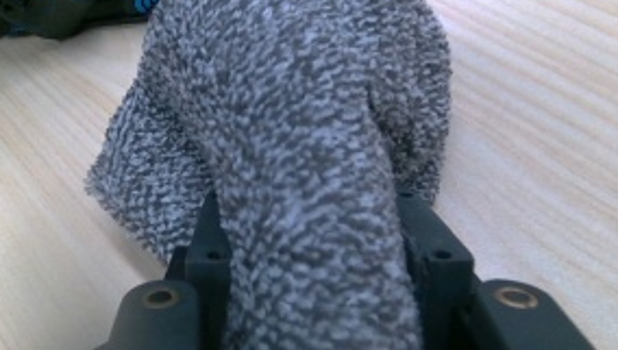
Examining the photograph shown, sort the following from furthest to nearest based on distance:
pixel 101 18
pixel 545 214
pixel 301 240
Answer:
pixel 101 18 > pixel 545 214 > pixel 301 240

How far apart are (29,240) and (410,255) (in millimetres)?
107

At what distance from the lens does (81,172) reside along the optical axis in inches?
5.34

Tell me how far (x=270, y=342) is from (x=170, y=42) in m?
0.059

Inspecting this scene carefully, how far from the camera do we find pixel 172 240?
0.091 m

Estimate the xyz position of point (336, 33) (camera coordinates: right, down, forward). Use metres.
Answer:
(0.004, -0.024, 0.083)

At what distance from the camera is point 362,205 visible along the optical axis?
69 mm

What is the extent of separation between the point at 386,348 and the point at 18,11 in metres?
0.152

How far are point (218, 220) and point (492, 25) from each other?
0.109 metres

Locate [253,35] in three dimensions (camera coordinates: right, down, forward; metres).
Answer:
(-0.010, -0.024, 0.083)

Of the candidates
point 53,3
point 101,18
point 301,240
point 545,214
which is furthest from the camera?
point 101,18

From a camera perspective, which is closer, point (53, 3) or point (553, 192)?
point (553, 192)

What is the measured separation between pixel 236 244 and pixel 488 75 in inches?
3.82

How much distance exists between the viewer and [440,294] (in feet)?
0.236

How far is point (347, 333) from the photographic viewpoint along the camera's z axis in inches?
2.40

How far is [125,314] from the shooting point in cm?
6.3

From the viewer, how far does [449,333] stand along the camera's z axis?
7.2 centimetres

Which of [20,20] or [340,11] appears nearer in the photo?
[340,11]

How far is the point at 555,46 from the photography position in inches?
5.56

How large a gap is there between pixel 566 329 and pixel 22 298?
12.2cm

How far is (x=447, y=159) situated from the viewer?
0.126 metres

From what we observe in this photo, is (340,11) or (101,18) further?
(101,18)

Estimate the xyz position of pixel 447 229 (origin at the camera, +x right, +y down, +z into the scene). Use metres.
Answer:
(0.023, 0.009, 0.081)
